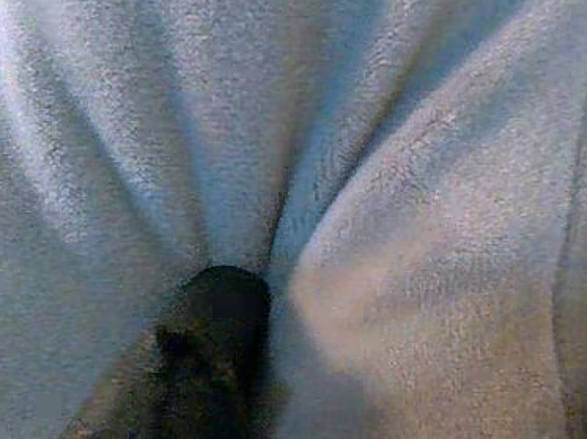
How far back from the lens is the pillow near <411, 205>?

8.5 centimeters.

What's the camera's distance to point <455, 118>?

8.4 centimeters.

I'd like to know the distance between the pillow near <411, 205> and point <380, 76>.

1.8 centimeters.

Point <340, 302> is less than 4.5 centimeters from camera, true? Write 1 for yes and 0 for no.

0

